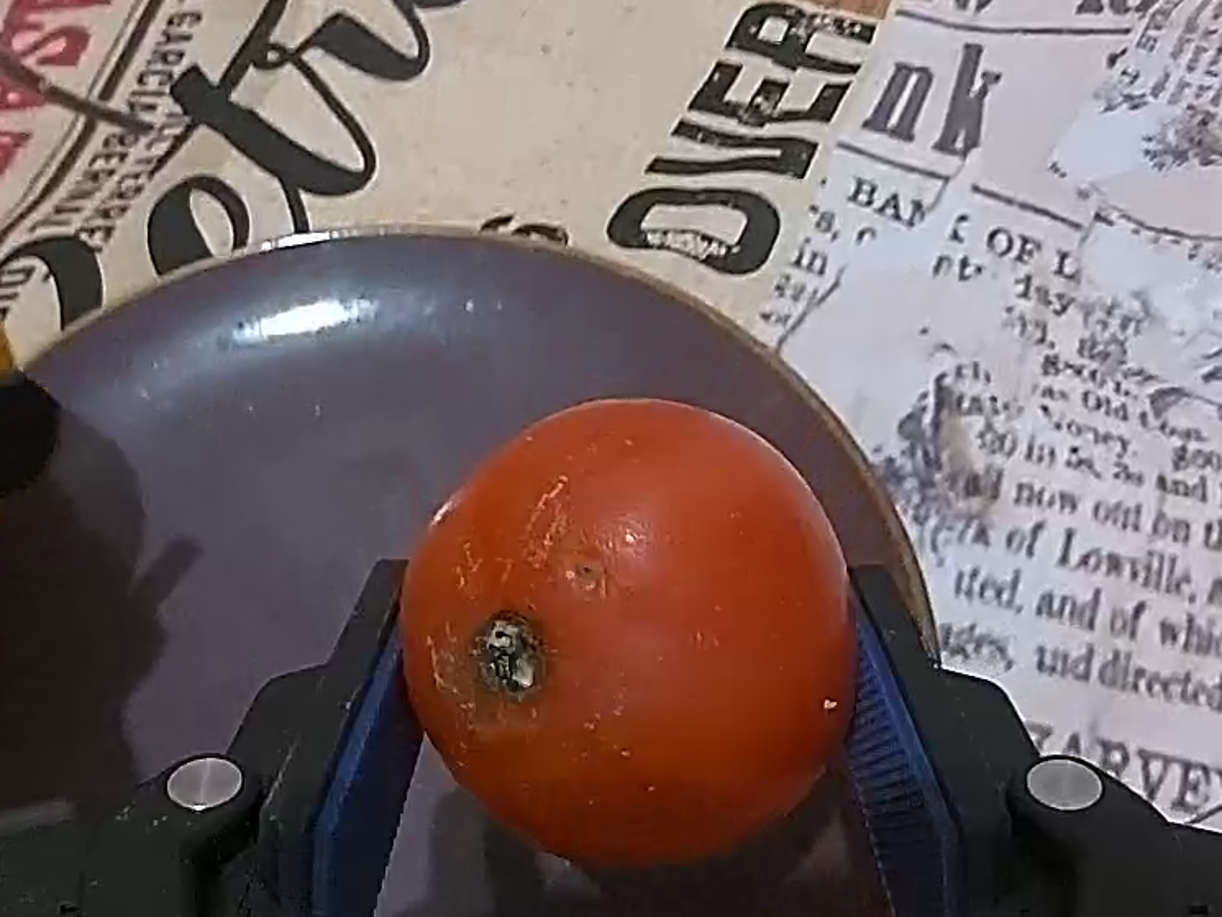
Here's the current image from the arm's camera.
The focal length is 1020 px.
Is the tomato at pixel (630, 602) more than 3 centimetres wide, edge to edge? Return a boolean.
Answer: True
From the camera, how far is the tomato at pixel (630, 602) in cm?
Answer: Maybe 8.8 centimetres.
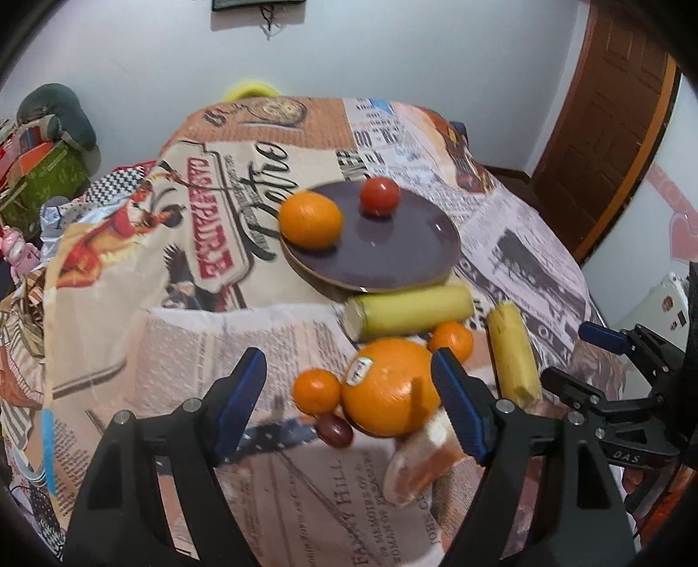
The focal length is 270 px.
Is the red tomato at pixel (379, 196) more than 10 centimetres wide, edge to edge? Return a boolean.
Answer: False
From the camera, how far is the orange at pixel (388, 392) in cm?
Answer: Maybe 14.4 centimetres.
